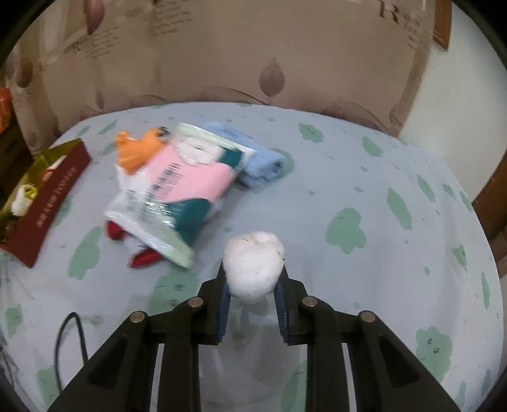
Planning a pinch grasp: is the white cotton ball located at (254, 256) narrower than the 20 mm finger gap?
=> no
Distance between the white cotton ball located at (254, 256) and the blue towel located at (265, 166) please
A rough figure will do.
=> 128 mm
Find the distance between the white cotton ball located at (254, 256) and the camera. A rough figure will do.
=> 98 mm
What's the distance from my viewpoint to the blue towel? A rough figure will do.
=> 203 mm
